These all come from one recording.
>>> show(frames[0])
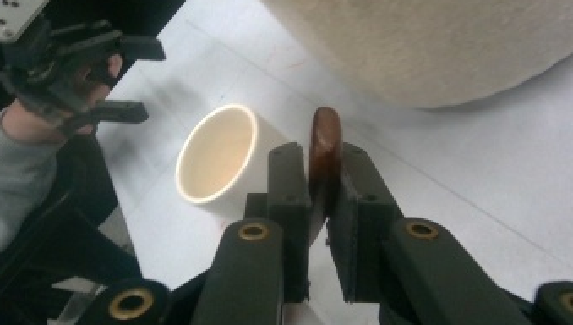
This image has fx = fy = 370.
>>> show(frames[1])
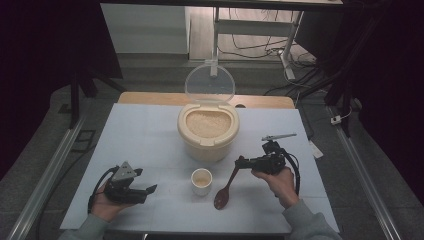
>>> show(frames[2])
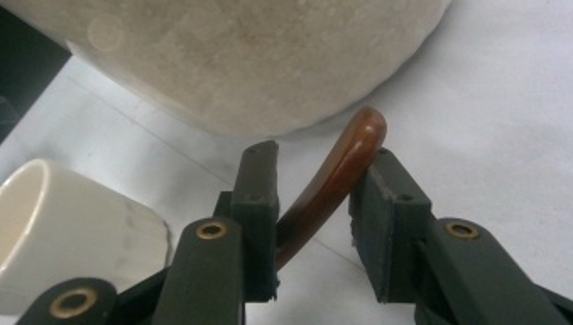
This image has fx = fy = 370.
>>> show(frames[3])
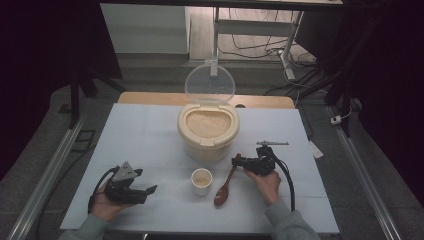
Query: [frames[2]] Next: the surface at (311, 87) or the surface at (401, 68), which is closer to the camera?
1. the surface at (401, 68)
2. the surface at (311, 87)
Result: 2
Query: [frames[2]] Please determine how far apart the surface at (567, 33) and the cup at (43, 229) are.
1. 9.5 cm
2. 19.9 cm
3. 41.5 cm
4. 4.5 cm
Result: 2
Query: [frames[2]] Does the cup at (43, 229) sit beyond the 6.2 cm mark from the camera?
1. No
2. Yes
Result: 2
